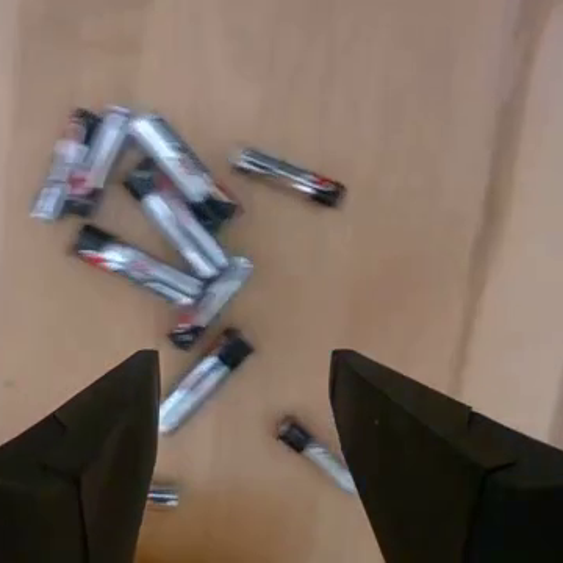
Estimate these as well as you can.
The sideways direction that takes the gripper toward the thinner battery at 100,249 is left.
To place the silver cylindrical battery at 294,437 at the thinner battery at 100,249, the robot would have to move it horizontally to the left in the image.
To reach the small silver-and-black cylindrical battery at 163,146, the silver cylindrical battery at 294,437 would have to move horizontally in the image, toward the left.
